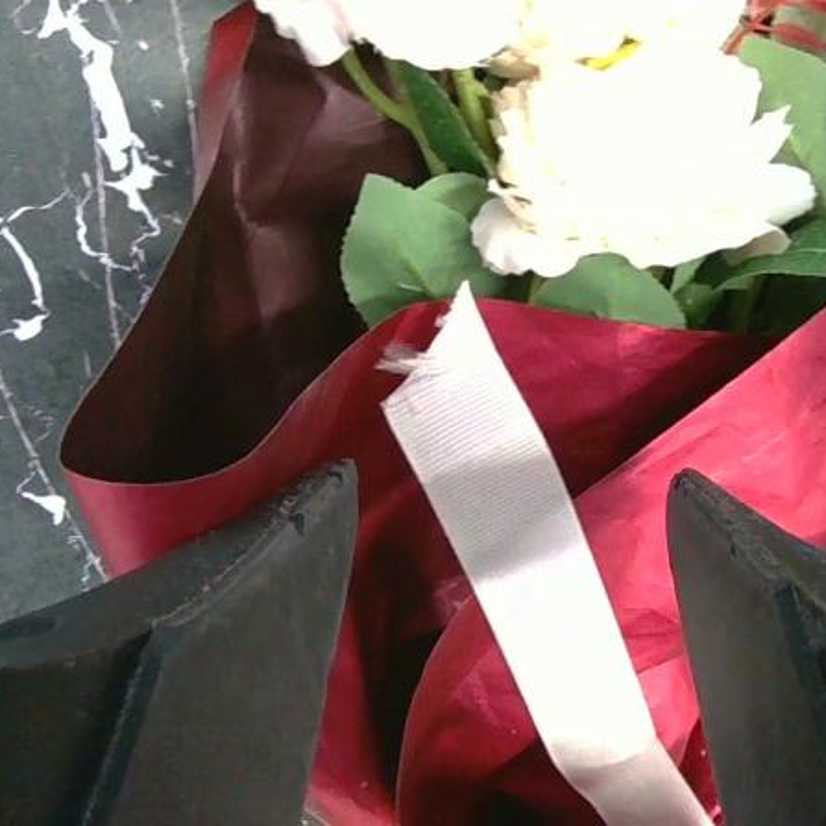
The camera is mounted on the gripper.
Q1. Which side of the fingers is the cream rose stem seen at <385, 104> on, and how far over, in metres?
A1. left 0.028

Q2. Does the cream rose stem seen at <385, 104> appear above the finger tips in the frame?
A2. yes

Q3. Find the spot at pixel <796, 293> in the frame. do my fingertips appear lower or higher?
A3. lower

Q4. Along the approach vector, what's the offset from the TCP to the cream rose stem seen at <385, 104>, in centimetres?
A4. 8.4

